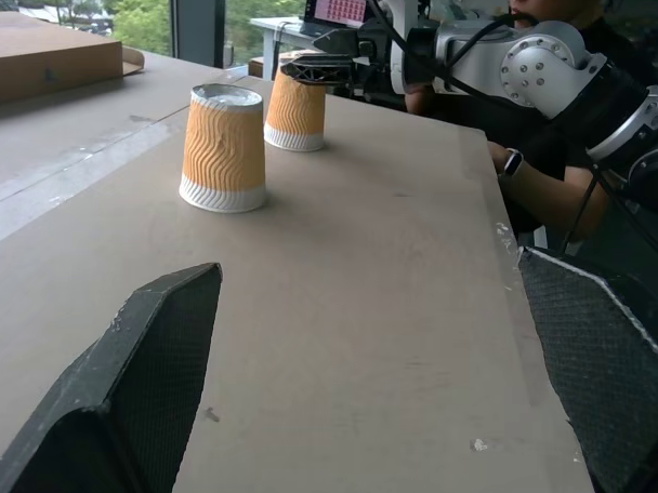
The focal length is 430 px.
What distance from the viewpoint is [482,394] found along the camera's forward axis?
236 mm

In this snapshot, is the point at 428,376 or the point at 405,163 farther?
the point at 405,163

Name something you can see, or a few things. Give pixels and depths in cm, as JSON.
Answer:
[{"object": "person", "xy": [548, 173], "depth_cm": 78.7}]

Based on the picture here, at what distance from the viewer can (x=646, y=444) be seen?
60 millimetres

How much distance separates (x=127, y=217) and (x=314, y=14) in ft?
4.257

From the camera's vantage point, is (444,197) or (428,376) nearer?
(428,376)

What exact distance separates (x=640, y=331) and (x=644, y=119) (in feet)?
1.096

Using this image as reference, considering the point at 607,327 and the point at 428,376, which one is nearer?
the point at 607,327

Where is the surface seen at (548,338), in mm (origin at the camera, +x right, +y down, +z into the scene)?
(46, 20, 89)

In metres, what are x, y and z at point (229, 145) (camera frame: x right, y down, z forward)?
(-0.074, -0.076, 0.320)

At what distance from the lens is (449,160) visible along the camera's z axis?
1.741 ft

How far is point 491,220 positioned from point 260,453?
0.315 m

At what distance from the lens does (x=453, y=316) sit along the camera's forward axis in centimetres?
28.6

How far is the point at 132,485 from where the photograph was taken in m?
0.061

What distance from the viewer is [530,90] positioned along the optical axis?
0.336 m

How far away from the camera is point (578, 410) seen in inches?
3.05

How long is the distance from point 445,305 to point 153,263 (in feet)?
0.651

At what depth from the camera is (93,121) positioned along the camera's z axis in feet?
1.461
